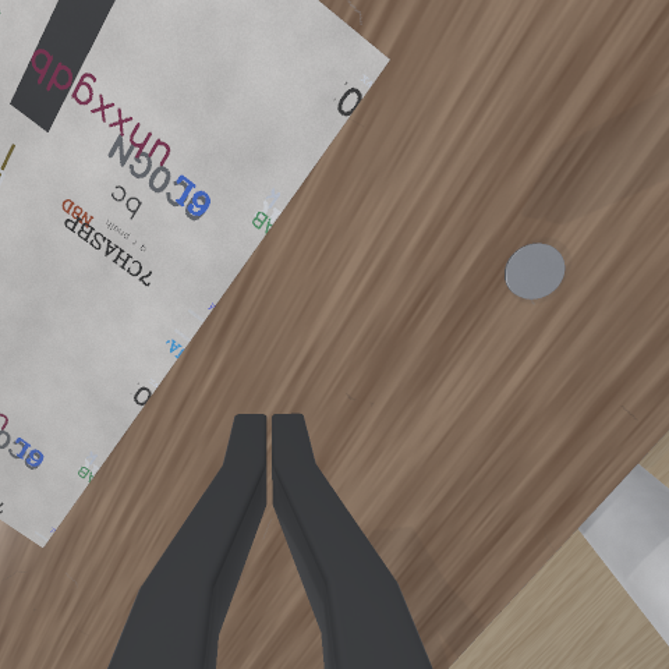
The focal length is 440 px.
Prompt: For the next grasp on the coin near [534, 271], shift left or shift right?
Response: Right

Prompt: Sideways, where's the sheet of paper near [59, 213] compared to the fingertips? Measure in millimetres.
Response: Left by 93 millimetres

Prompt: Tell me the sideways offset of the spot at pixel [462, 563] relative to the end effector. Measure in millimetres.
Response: Right by 95 millimetres

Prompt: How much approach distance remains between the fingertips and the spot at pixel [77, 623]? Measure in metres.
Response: Around 0.039 metres

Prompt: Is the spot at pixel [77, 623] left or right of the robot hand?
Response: Left

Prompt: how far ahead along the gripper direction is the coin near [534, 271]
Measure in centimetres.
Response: Around 6.0 centimetres

